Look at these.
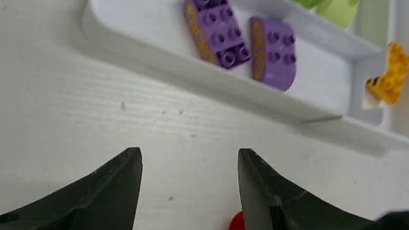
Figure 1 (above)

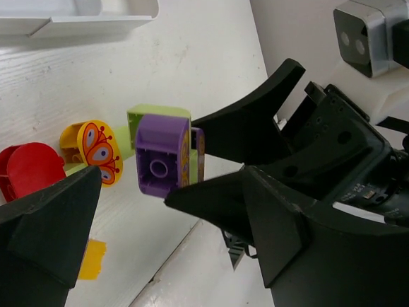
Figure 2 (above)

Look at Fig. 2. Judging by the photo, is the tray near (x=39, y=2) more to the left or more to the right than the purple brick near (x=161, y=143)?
left
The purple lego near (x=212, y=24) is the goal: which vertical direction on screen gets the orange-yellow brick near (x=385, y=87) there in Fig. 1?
up
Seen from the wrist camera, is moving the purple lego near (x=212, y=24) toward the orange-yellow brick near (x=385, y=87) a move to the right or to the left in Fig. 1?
right
